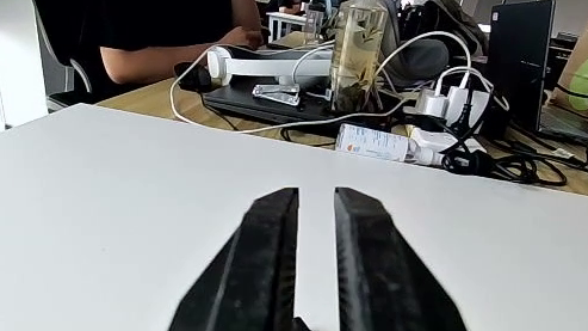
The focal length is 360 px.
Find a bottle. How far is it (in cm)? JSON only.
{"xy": [363, 16], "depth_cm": 49.3}
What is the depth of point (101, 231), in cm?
25.2
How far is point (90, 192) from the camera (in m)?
0.29
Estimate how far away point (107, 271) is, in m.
0.22
